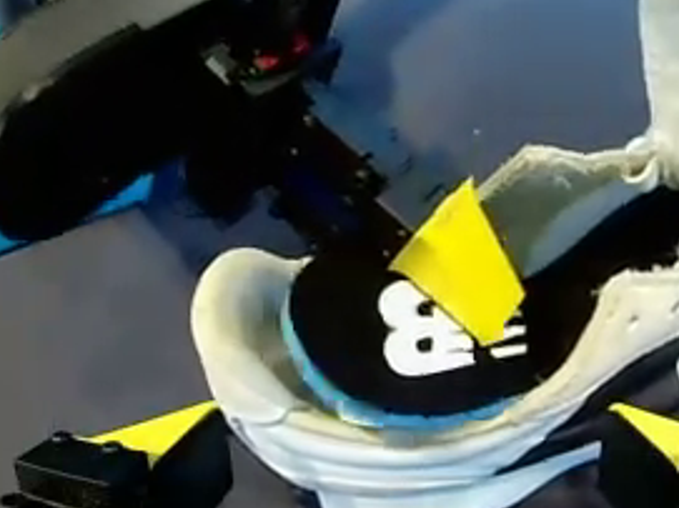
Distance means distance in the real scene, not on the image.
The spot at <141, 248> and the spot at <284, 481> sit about 202 millimetres from each other.
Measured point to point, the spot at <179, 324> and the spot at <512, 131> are 234 millimetres apart.
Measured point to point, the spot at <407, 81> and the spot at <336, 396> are 302 millimetres apart.
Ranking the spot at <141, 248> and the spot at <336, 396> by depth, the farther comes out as the spot at <141, 248>.
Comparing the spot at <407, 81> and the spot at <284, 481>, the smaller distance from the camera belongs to the spot at <284, 481>.
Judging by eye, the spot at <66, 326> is 329 millimetres from the camera.
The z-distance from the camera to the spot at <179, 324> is 300 millimetres.
